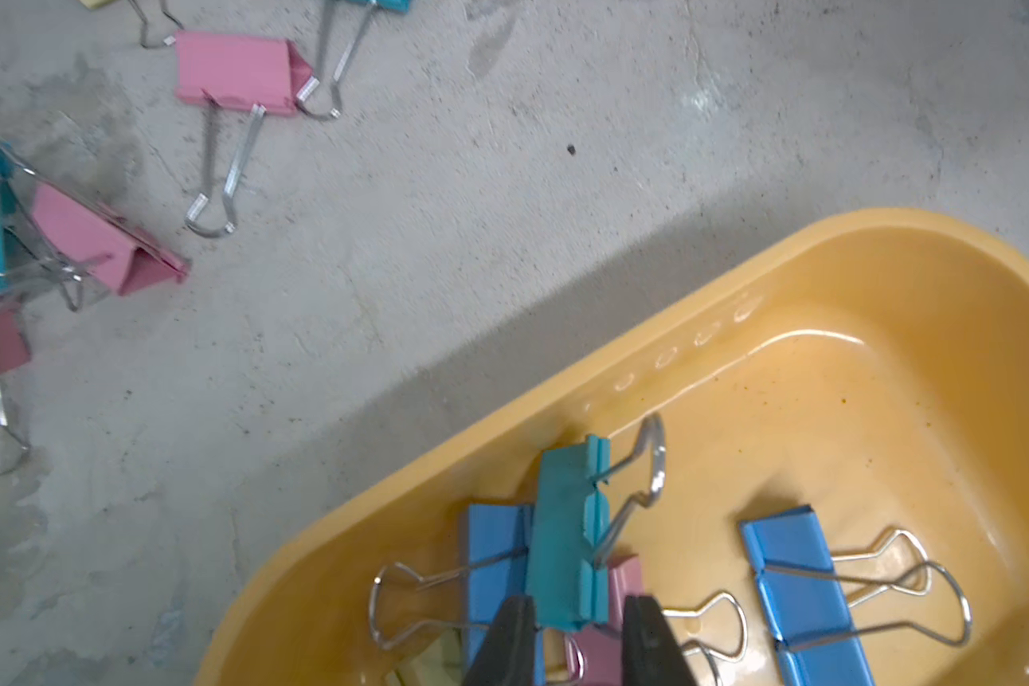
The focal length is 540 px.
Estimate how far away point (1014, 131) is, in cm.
21.6
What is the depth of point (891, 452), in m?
0.19
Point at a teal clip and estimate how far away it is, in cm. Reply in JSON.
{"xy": [567, 581], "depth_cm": 14.5}
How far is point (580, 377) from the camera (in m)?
0.14
